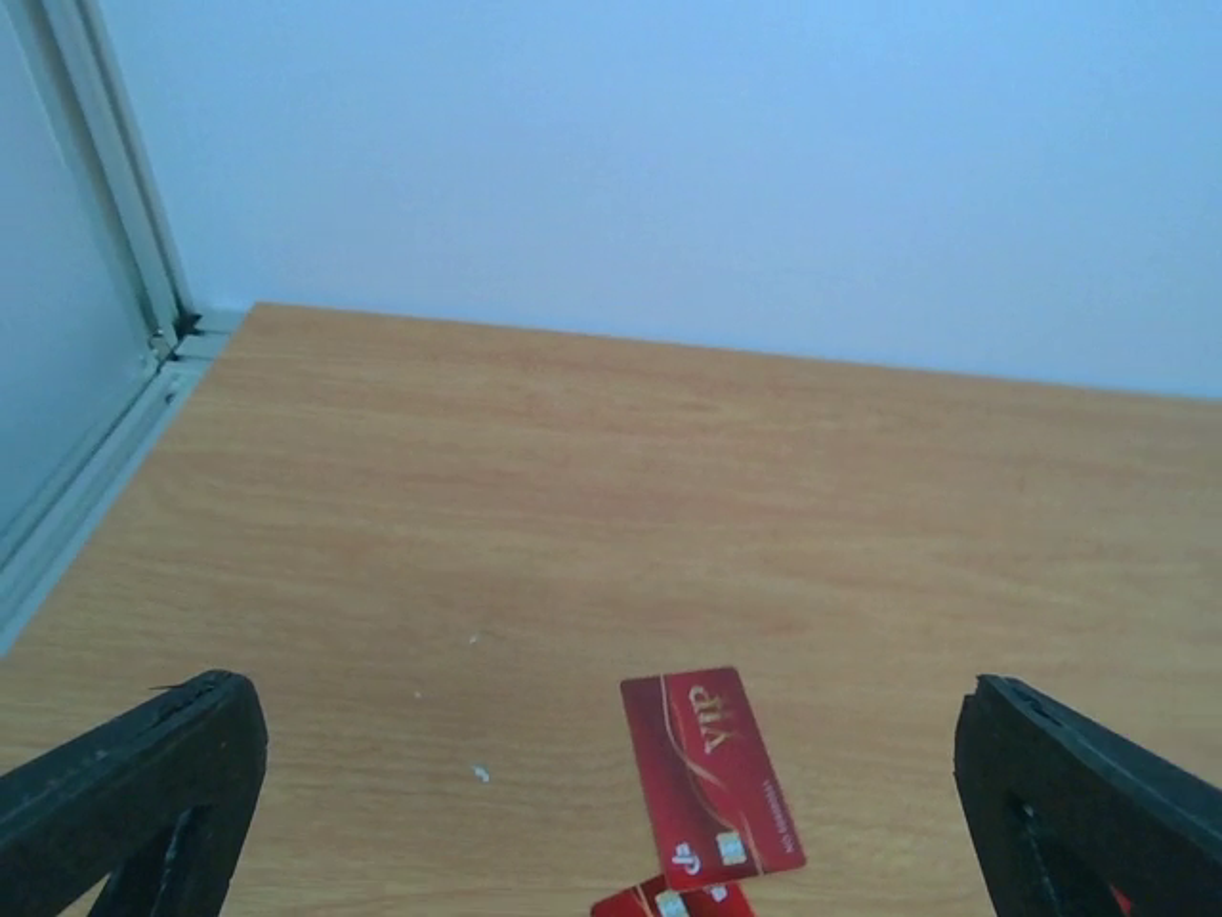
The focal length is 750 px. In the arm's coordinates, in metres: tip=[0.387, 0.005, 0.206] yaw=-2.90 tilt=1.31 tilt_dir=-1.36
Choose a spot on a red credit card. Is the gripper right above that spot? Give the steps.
Red credit card: at (718, 812)
Spot straight below the gripper: below the image
Offset right in the image ≈ 0.064 m
Offset up in the image ≈ 0.076 m
Image right, in the arm's axes = (cos(yaw), sin(yaw)) = (cos(-2.90), sin(-2.90)) = (-0.971, -0.239)
Image up, in the arm's axes = (-sin(yaw), cos(yaw)) = (0.239, -0.971)
Move = offset right · image right + offset up · image up = 0.064 · (-0.971, -0.239) + 0.076 · (0.239, -0.971) = (-0.044, -0.089) m
New position = tip + move = (0.387, 0.005) + (-0.044, -0.089) = (0.343, -0.084) m
Distance to move = √((-0.044)² + (-0.089)²) = 0.099 m
Lined up (within 0.02 m)? 0.099 ≥ 0.02, so no
